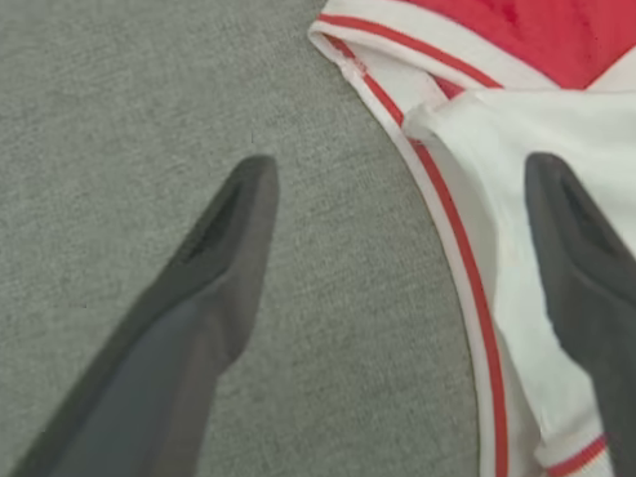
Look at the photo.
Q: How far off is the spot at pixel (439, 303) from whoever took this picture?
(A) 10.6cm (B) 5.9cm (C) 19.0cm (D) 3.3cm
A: C
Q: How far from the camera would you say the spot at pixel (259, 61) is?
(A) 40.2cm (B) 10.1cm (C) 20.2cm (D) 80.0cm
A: C
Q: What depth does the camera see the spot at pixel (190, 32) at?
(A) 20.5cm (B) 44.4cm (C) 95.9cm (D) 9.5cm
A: A
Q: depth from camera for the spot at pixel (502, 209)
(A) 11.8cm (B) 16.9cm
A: B
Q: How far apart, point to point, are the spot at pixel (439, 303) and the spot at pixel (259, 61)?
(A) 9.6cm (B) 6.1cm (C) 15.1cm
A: A
